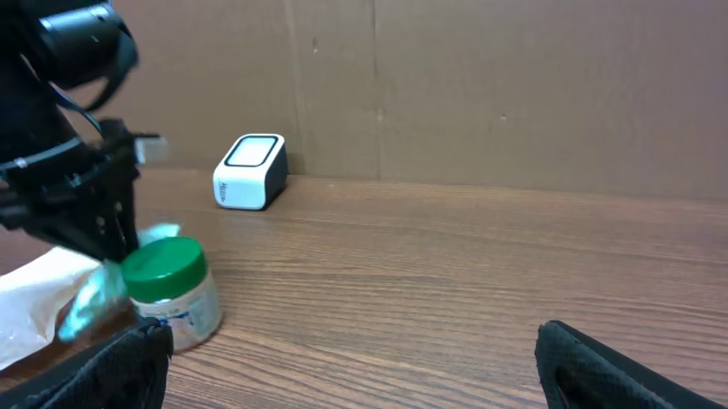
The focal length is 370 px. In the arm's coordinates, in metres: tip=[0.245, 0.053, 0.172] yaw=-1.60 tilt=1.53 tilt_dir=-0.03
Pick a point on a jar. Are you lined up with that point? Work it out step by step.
Jar: pixel (165, 272)
Going straight down, the gripper lands: below the image
Gap right in the image: about -0.165 m
Gap up in the image: about 0.171 m
Image right, in the arm's axes = (cos(yaw), sin(yaw)) = (cos(-1.60), sin(-1.60)) = (-0.029, -1.000)
Image up, in the arm's axes = (-sin(yaw), cos(yaw)) = (1.000, -0.029)
Move = gap right * image right + gap up * image up = -0.165 * (-0.029, -1.000) + 0.171 * (1.000, -0.029) = (0.176, 0.160) m
New position = tip + move = (0.245, 0.053) + (0.176, 0.160) = (0.421, 0.213) m
Length of the move = sqrt(0.176^2 + 0.160^2) = 0.238 m
Lined up (within 0.02 m)? 0.238 >= 0.02, so no
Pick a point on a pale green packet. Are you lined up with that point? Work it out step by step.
Pale green packet: pixel (102, 295)
Going straight down, the gripper lands: below the image
Gap right in the image: about -0.240 m
Gap up in the image: about 0.186 m
Image right, in the arm's axes = (cos(yaw), sin(yaw)) = (cos(-1.60), sin(-1.60)) = (-0.029, -1.000)
Image up, in the arm's axes = (-sin(yaw), cos(yaw)) = (1.000, -0.029)
Move = gap right * image right + gap up * image up = -0.240 * (-0.029, -1.000) + 0.186 * (1.000, -0.029) = (0.193, 0.235) m
New position = tip + move = (0.245, 0.053) + (0.193, 0.235) = (0.438, 0.288) m
Length of the move = sqrt(0.193^2 + 0.235^2) = 0.304 m
Lined up (within 0.02 m)? 0.304 >= 0.02, so no
